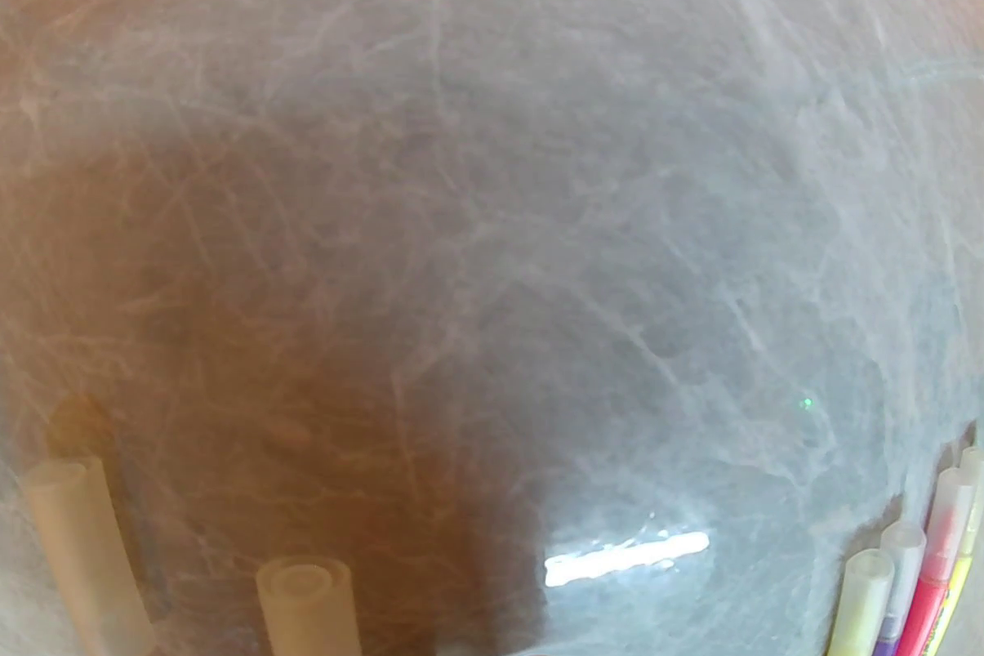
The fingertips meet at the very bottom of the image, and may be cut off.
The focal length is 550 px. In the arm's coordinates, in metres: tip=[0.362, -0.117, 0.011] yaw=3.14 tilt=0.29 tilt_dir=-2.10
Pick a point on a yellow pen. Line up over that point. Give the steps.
Yellow pen: pixel (868, 569)
Where the gripper would land: (432, 642)
Gap right in the picture ≈ 0.116 m
Gap up in the picture ≈ -0.003 m
Picture right, in the arm's axes = (cos(yaw), sin(yaw)) = (cos(3.14), sin(3.14)) = (-1.000, 0.002)
Picture up, in the arm's axes = (-sin(yaw), cos(yaw)) = (-0.002, -1.000)
Move = gap right × picture right + gap up × picture up = 0.116 × (-1.000, 0.002) + (-0.003) × (-0.002, -1.000) = (-0.116, 0.003) m
New position = tip + move = (0.362, -0.117) + (-0.116, 0.003) = (0.246, -0.114) m
Length of the move = √((-0.116)² + 0.003²) = 0.116 m
Lined up before the move (within 0.02 m)? 0.116 ≥ 0.02, so no
